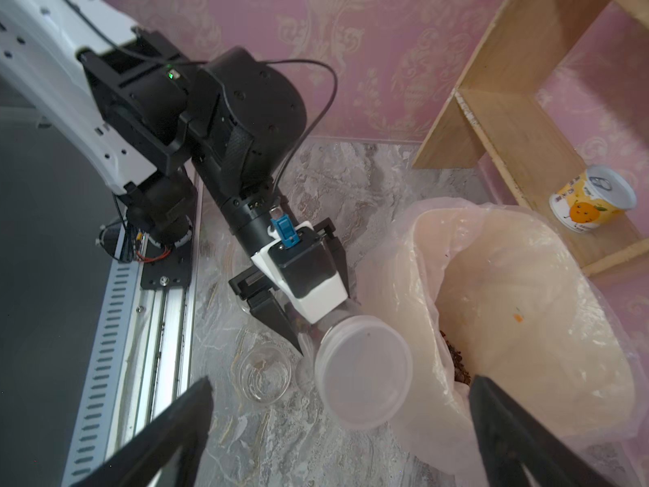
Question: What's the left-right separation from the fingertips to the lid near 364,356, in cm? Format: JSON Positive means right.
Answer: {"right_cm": 1.2}

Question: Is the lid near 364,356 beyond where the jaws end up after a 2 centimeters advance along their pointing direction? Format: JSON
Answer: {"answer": true}

